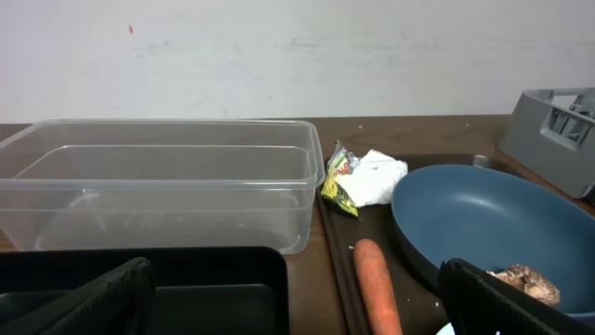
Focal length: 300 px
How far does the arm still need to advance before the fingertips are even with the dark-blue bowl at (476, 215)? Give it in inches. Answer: Around 9.2 in
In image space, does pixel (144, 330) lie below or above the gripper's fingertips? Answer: Below
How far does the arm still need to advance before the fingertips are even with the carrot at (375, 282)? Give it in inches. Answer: Around 4.6 in
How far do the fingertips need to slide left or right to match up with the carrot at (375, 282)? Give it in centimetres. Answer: 6.5 cm right
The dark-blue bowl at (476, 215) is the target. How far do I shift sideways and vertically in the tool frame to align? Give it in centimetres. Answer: 21.6 cm right and 14.1 cm down
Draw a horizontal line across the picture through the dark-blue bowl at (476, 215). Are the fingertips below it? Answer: Yes
